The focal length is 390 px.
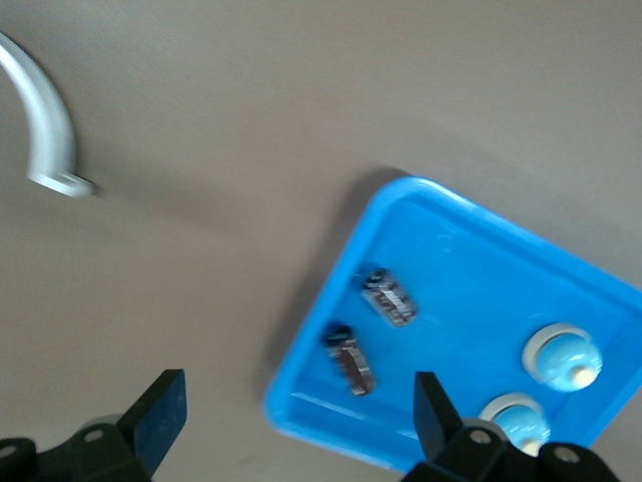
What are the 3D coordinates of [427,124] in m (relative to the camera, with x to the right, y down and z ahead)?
(0.083, -0.097, 0.311)

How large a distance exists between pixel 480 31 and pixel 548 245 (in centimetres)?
17.5

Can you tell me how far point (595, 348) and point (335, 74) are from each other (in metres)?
0.34

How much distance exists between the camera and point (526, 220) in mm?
345

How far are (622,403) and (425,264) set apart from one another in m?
0.24

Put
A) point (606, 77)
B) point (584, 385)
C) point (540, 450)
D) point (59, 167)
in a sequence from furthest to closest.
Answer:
point (584, 385) → point (606, 77) → point (59, 167) → point (540, 450)

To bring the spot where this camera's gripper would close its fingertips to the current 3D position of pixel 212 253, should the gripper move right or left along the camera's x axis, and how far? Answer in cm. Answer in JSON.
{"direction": "left", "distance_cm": 8.5}

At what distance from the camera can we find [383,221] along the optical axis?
33.2 centimetres

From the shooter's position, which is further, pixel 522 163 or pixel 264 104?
pixel 522 163

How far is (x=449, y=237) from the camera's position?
1.123ft

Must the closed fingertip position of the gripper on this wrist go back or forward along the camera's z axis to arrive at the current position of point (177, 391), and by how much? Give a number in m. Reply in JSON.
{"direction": "back", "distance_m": 0.020}

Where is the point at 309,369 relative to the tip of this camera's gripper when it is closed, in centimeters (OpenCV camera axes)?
(-0.4, 5.7, 21.0)

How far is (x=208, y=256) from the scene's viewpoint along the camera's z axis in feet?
1.09

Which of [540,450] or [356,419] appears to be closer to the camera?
[540,450]

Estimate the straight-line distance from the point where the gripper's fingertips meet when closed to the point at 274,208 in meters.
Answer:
0.19

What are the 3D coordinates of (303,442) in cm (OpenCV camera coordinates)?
(-2.2, 20.6, 40.5)

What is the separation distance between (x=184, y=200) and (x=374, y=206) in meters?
0.15

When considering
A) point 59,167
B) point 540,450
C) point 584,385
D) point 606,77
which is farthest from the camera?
point 584,385

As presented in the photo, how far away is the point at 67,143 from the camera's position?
0.28 meters

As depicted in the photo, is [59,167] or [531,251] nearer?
[59,167]

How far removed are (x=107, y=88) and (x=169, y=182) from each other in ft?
0.26

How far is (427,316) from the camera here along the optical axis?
36.6 centimetres

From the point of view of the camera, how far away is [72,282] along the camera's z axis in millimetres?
330

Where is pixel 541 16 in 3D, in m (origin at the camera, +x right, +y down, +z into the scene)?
(0.165, -0.174, 0.293)

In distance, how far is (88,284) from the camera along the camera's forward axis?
1.087ft

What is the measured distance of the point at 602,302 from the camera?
372 millimetres
